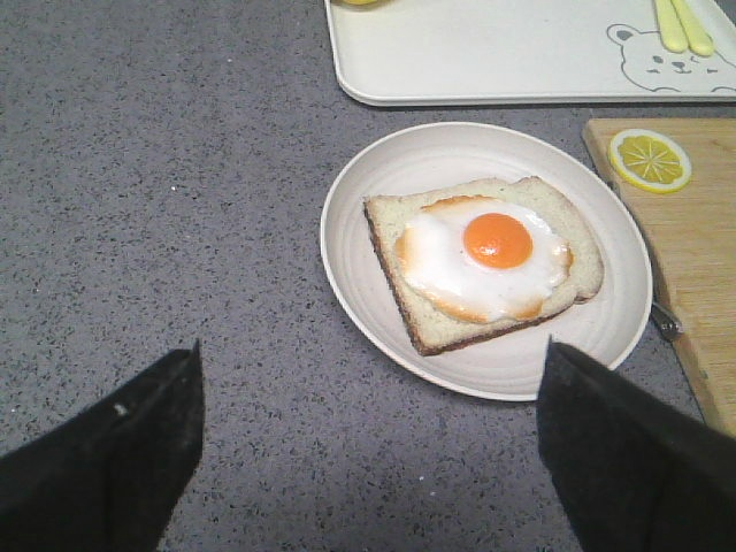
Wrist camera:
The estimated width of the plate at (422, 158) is 19.7 cm.
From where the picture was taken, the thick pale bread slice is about 30.9 cm away.
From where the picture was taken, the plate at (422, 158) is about 39.3 cm away.
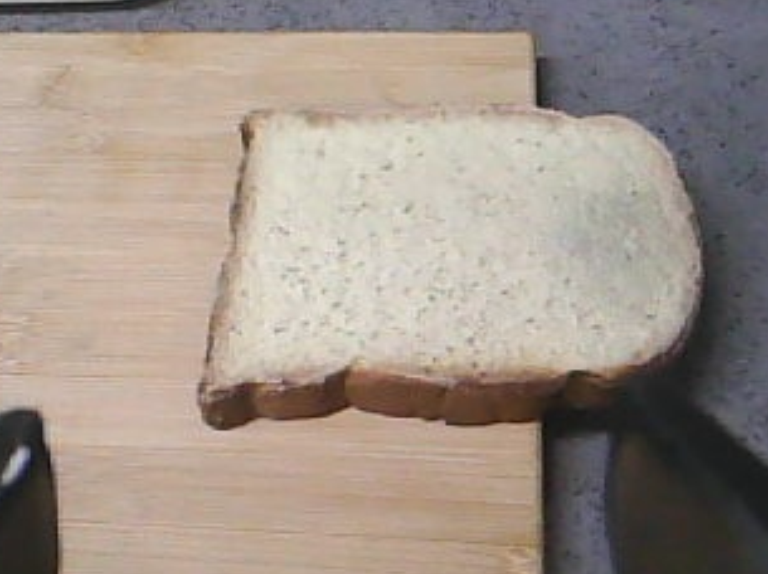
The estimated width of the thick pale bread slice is 13.7 cm.
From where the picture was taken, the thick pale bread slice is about 35.9 cm away.
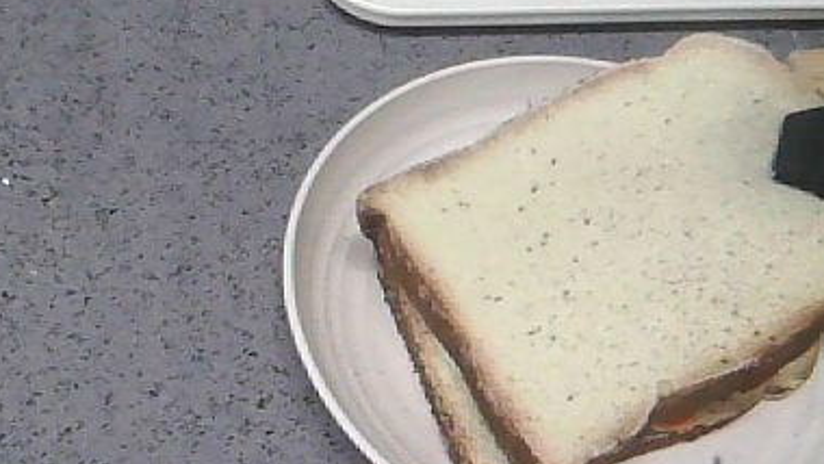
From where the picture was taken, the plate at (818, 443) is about 33.3 cm away.
